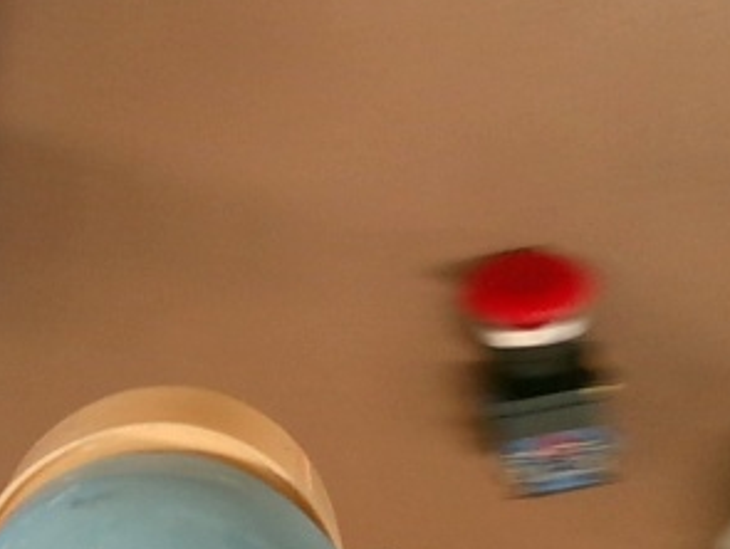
So how far away from us is point (194, 223) in this picture? (Unit: metres) Reply in plain English.

I'd estimate 0.315 meters.

So how far away from us is point (243, 95) in this picture? (Unit: metres) Reply in plain English.

I'd estimate 0.299 meters.

So how far away from us is point (488, 35) in this picture? (Unit: metres) Reply in plain English.

I'd estimate 0.299 meters.

So how far away from us is point (345, 248) in this picture? (Unit: metres) Reply in plain English.

I'd estimate 0.323 meters.

So how far away from us is point (167, 377) in this picture? (Unit: metres) Reply in plain English.

I'd estimate 0.337 meters.

So how far away from us is point (520, 317) in this picture? (Unit: metres) Reply in plain English.

I'd estimate 0.304 meters.

